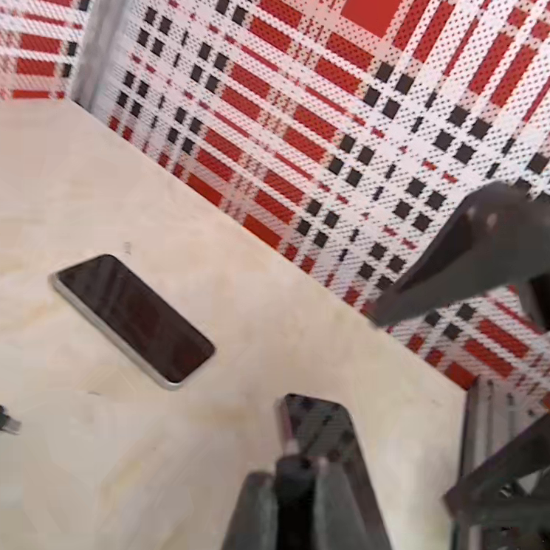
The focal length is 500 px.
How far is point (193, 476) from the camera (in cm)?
35.3
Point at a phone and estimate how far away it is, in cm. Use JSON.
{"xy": [98, 286], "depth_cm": 45.6}
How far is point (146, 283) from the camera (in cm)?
50.6
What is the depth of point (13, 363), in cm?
35.9
